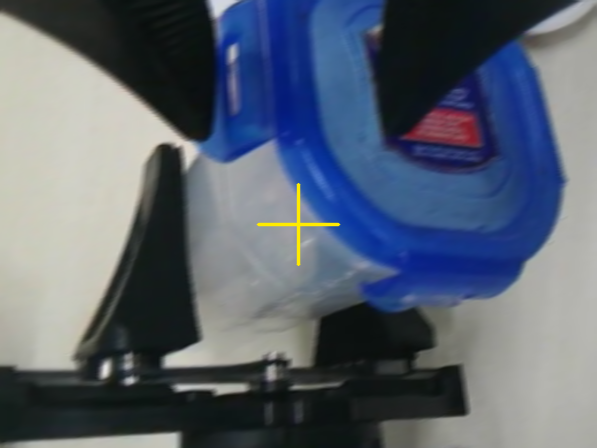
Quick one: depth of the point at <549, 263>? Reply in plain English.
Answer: Close to 26.1 cm.
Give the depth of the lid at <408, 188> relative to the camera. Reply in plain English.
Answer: Somewhere near 11.7 cm.
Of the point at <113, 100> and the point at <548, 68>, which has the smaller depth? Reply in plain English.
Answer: The point at <548, 68> is nearer.
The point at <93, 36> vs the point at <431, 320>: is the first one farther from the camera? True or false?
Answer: false
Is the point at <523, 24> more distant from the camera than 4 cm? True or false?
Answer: true
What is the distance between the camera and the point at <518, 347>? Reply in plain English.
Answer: I'd say 26.4 cm.
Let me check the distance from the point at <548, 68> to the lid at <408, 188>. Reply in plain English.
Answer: Roughly 18.5 cm.
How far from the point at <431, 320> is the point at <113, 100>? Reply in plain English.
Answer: Roughly 21.2 cm.
